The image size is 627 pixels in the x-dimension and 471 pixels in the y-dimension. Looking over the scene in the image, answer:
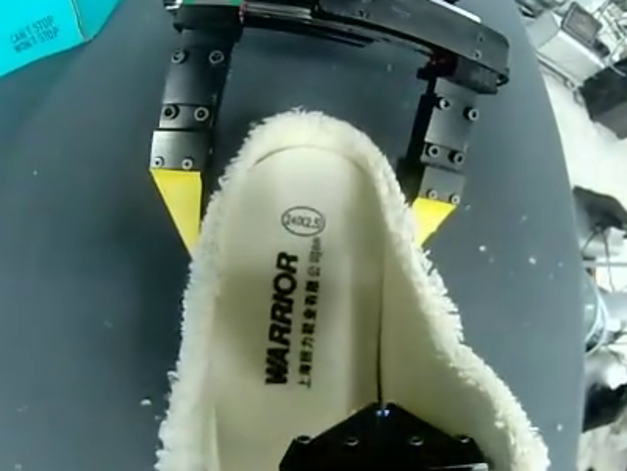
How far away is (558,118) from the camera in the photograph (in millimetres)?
1348

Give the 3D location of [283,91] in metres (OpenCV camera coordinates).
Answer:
(-0.020, -0.082, 0.177)

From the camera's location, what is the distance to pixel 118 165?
149mm

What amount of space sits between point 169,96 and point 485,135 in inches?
7.81

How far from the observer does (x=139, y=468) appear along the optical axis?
115 mm

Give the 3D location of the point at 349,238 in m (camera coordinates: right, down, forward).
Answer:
(0.014, 0.001, 0.131)

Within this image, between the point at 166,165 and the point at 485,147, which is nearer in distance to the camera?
the point at 166,165

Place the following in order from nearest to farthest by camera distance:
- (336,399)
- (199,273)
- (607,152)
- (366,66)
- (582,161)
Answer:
(199,273), (336,399), (366,66), (582,161), (607,152)

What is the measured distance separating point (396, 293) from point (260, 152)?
0.07 m

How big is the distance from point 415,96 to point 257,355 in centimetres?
17.9

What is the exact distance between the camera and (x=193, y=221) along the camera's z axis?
11.3cm

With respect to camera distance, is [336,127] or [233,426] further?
[336,127]

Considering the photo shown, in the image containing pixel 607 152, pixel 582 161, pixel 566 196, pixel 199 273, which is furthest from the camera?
pixel 607 152

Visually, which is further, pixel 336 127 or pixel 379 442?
pixel 336 127

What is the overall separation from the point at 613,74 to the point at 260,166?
84.88 inches

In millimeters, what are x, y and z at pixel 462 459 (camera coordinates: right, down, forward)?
(35, 55, 61)

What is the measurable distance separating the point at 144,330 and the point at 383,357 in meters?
0.11

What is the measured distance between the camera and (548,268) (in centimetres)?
19.1

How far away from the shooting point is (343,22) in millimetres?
95

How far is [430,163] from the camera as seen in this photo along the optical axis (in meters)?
0.12

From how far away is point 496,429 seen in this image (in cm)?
6.0

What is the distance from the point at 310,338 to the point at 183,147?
8.4cm

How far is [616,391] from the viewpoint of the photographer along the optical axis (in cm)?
56.1
